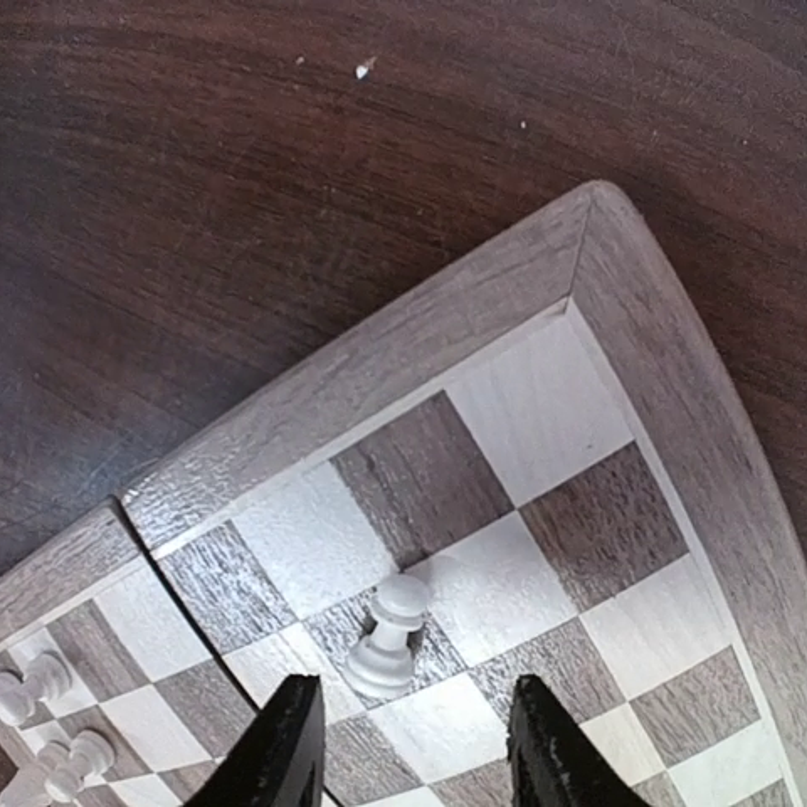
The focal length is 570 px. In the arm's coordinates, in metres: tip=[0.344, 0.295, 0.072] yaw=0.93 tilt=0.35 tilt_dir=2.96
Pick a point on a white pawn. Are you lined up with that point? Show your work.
White pawn: at (380, 668)
Where the gripper would land: (433, 621)
Gap right in the image ≈ -0.012 m
Gap up in the image ≈ -0.012 m
Image right, in the arm's axes = (cos(yaw), sin(yaw)) = (cos(0.93), sin(0.93)) = (0.598, 0.802)
Image up, in the arm's axes = (-sin(yaw), cos(yaw)) = (-0.802, 0.598)
Move = gap right × image right + gap up × image up = -0.012 × (0.598, 0.802) + (-0.012) × (-0.802, 0.598) = (0.002, -0.017) m
Goal = tip + move = (0.344, 0.295) + (0.002, -0.017) = (0.346, 0.278) m
Length of the move = √(0.002² + (-0.017)²) = 0.017 m
Lined up (within 0.02 m)? 0.017 < 0.02, so yes
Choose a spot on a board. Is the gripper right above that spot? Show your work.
Board: at (525, 437)
Where the gripper would land: (433, 621)
Gap right in the image ≈ 0.019 m
Gap up in the image ≈ 0.043 m
Image right, in the arm's axes = (cos(yaw), sin(yaw)) = (cos(0.93), sin(0.93)) = (0.598, 0.802)
Image up, in the arm's axes = (-sin(yaw), cos(yaw)) = (-0.802, 0.598)
Move = gap right × image right + gap up × image up = 0.019 × (0.598, 0.802) + 0.043 × (-0.802, 0.598) = (-0.023, 0.041) m
Goal = tip + move = (0.344, 0.295) + (-0.023, 0.041) = (0.321, 0.336) m
Length of the move = √((-0.023)² + 0.041²) = 0.047 m
Lined up (within 0.02 m)? 0.047 ≥ 0.02, so no
